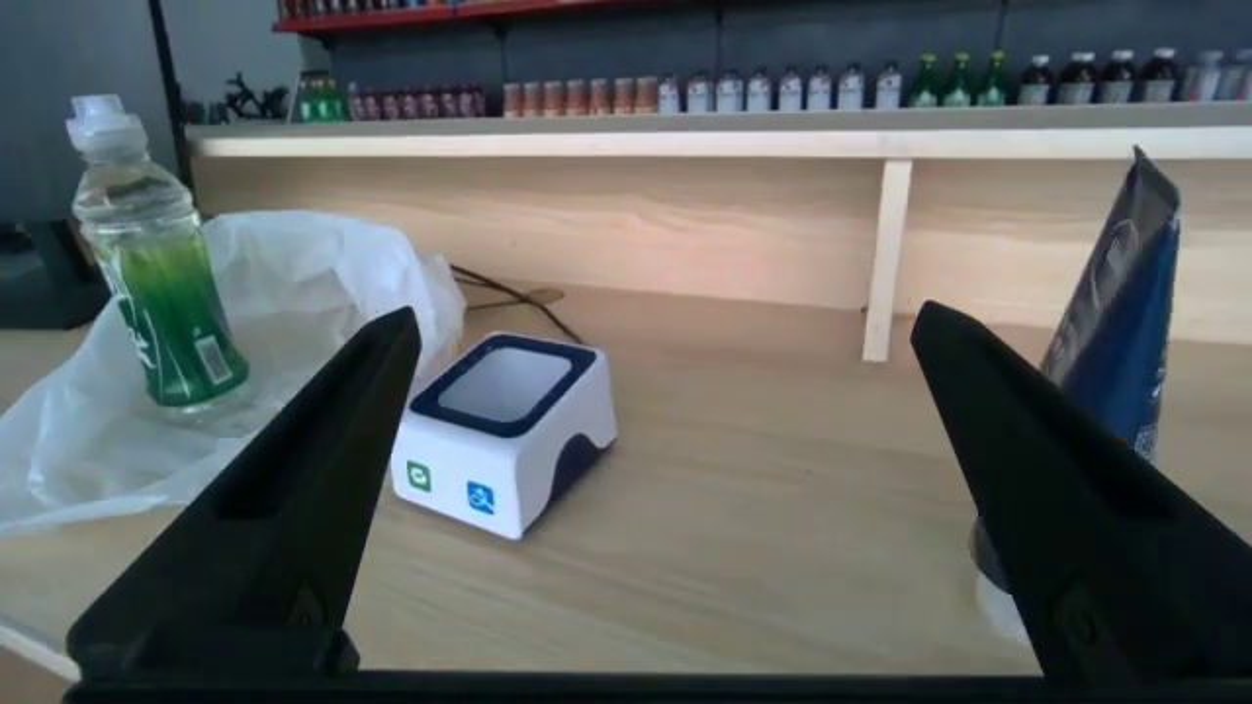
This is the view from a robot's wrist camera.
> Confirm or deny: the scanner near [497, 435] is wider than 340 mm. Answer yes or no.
no
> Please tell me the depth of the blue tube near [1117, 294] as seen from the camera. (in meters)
0.205 m, roughly.
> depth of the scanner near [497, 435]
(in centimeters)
The camera is 35.6 cm from the scanner near [497, 435].
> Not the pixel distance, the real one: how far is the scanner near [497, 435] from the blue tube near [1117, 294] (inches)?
Straight line: 11.0 in.
